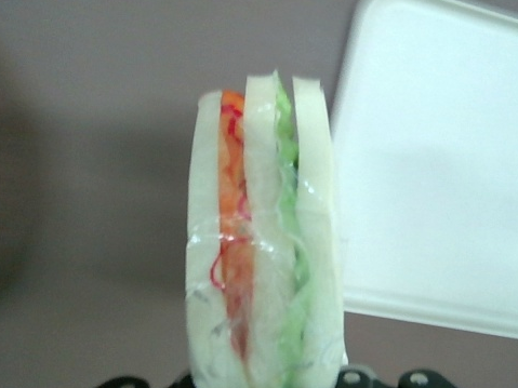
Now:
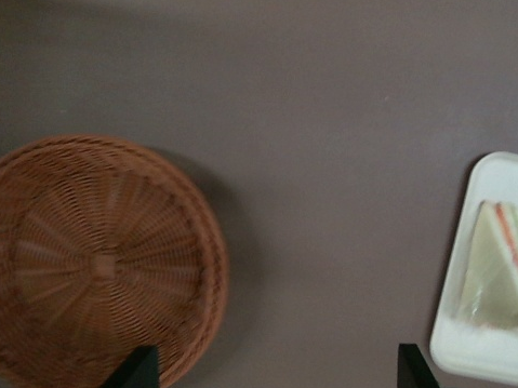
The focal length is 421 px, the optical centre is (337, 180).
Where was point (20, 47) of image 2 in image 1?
out of view
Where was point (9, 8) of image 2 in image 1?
out of view
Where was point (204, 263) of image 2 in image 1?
out of view
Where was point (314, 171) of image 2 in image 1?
[123, 0]
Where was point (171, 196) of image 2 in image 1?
out of view
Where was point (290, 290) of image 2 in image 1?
[95, 185]
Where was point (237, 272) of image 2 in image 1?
[7, 157]
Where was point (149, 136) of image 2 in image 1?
out of view
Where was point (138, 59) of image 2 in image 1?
out of view
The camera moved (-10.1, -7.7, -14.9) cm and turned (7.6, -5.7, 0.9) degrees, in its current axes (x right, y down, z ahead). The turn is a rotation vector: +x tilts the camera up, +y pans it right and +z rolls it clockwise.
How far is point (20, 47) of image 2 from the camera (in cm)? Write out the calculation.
Same point in image 1: out of view, so can't triangulate
Estimated depth ≈ 47.1 cm
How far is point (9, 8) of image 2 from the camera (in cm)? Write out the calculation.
Same point in image 1: out of view, so can't triangulate
Estimated depth ≈ 46.9 cm
